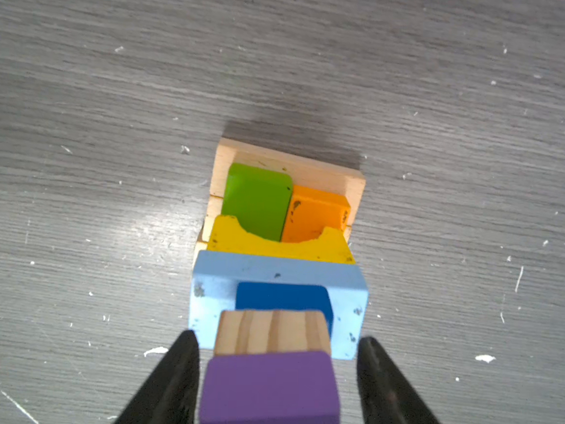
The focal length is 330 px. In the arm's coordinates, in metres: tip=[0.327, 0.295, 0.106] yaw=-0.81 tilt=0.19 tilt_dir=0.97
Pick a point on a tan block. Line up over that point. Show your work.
Tan block: at (251, 331)
Going straight down, the gripper lands at: (281, 242)
Offset right in the image: about -0.007 m
Offset up in the image: about 0.012 m (measured parallel to the ground, though from here the point appears below the landing spot)
Image right, in the arm's axes = (cos(yaw), sin(yaw)) = (cos(-0.81), sin(-0.81)) = (0.689, -0.724)
Image up, in the arm's axes = (-sin(yaw), cos(yaw)) = (0.724, 0.689)
Move = offset right * image right + offset up * image up = -0.007 * (0.689, -0.724) + 0.012 * (0.724, 0.689) = (0.004, 0.013) m
New position = tip + move = (0.327, 0.295) + (0.004, 0.013) = (0.331, 0.308) m
Length of the move = sqrt(0.004^2 + 0.013^2) = 0.014 m
Lined up already (within 0.02 m)? 0.014 < 0.02, so yes
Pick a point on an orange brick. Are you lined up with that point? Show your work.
Orange brick: at (320, 209)
Going straight down, the gripper lands at: (281, 242)
Offset right in the image: about 0.017 m
Offset up in the image: about 0.014 m
Image right, in the arm's axes = (cos(yaw), sin(yaw)) = (cos(-0.81), sin(-0.81)) = (0.689, -0.724)
Image up, in the arm's axes = (-sin(yaw), cos(yaw)) = (0.724, 0.689)
Move = offset right * image right + offset up * image up = 0.017 * (0.689, -0.724) + 0.014 * (0.724, 0.689) = (0.022, -0.003) m
New position = tip + move = (0.327, 0.295) + (0.022, -0.003) = (0.349, 0.292) m
Length of the move = sqrt(0.022^2 + (-0.003)^2) = 0.022 m
Lined up (within 0.02 m)? 0.022 >= 0.02, so no
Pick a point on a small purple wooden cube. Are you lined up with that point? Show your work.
Small purple wooden cube: at (271, 407)
Going straight down, the gripper lands at: (281, 242)
Offset right in the image: about 0.000 m
Offset up in the image: about 0.011 m (measured parallel to the ground, though from here the point appears below the landing spot)
Image right, in the arm's axes = (cos(yaw), sin(yaw)) = (cos(-0.81), sin(-0.81)) = (0.689, -0.724)
Image up, in the arm's axes = (-sin(yaw), cos(yaw)) = (0.724, 0.689)
Move = offset right * image right + offset up * image up = 0.000 * (0.689, -0.724) + 0.011 * (0.724, 0.689) = (0.008, 0.008) m
New position = tip + move = (0.327, 0.295) + (0.008, 0.008) = (0.335, 0.303) m
Length of the move = sqrt(0.008^2 + 0.008^2) = 0.011 m
Lined up (within 0.02 m)? 0.011 < 0.02, so yes
